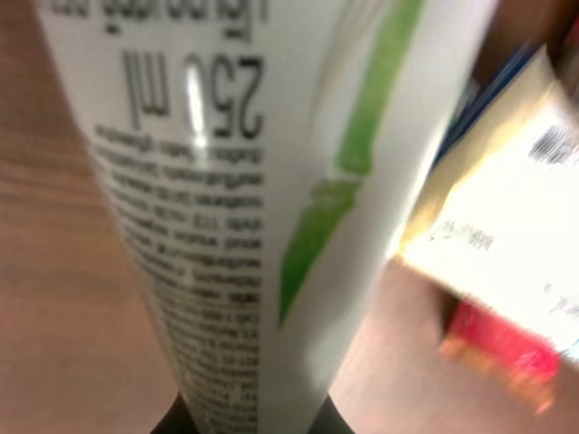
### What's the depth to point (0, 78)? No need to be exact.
181 mm.

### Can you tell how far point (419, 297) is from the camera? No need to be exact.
323 mm.

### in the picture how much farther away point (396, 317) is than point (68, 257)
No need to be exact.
103 mm.

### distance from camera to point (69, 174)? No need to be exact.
206 mm.

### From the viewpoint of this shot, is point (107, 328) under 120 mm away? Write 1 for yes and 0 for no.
0

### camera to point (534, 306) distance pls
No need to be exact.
258 mm.

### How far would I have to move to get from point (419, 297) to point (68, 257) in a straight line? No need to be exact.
258 mm.

